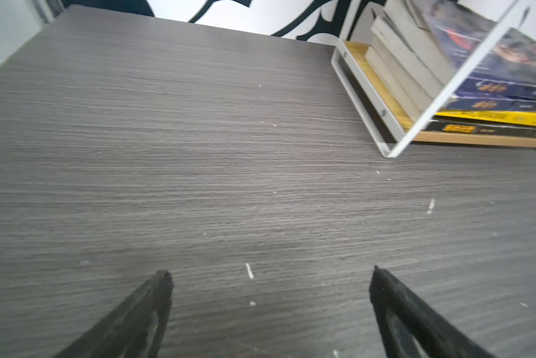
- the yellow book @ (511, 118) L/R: Right.
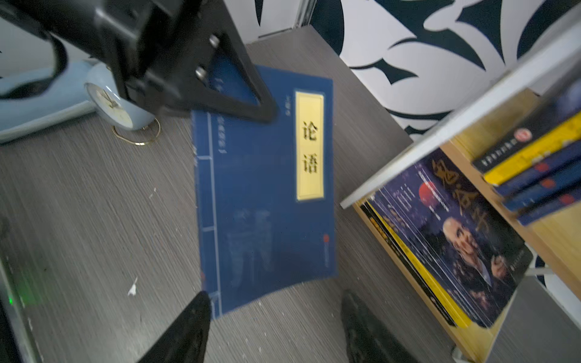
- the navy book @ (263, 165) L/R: Left.
